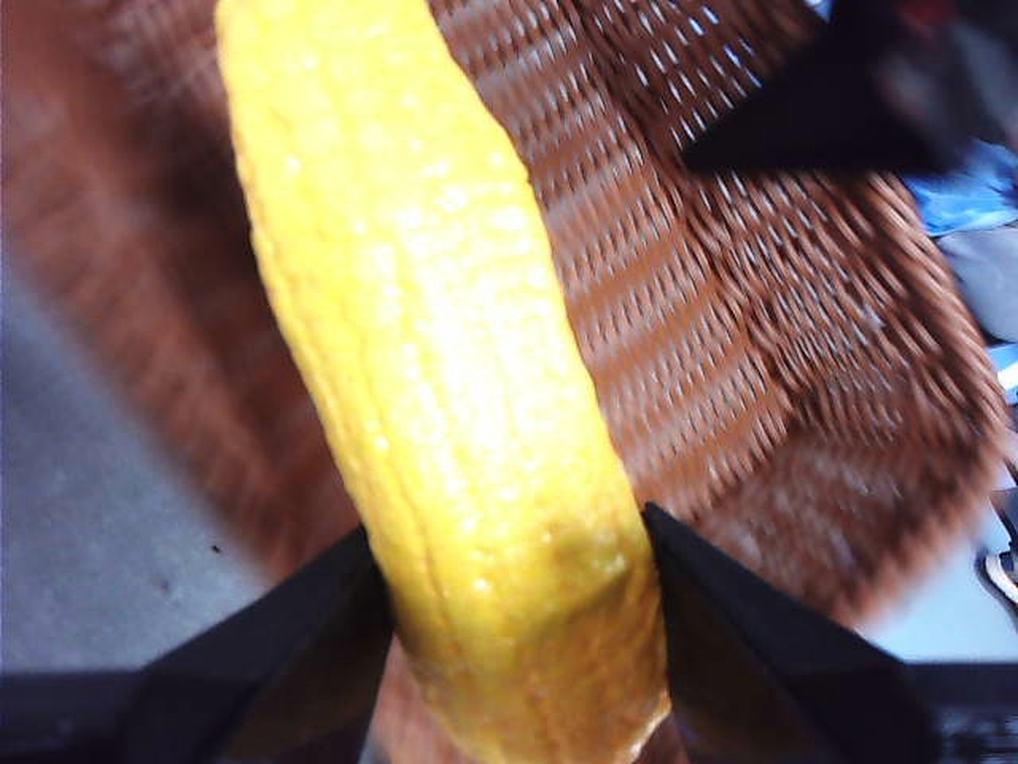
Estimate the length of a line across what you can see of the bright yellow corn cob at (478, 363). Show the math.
Real span: about 4.8 cm
Endpoints: (320, 416), (573, 332)
Span in pixels = sqrt((573 - 320)^2 + (416 - 332)^2) = 267 px
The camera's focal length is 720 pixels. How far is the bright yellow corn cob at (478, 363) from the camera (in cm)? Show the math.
Distance from the camera = focal length * real span / span in pixels = 720 * 4.8 / 267 = 12.9 cm
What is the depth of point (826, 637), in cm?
10.6
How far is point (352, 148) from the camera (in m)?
0.11
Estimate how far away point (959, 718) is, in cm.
8.1
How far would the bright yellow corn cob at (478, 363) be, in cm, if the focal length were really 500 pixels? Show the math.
Distance from the camera = focal length * real span / span in pixels = 500 * 4.8 / 267 = 9.0 cm
